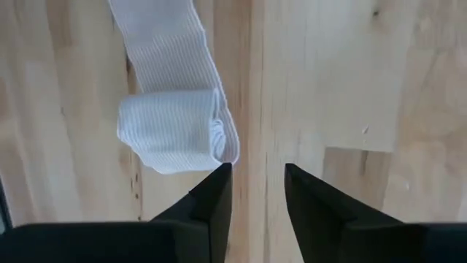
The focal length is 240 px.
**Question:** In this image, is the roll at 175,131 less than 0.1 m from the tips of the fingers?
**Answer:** Yes

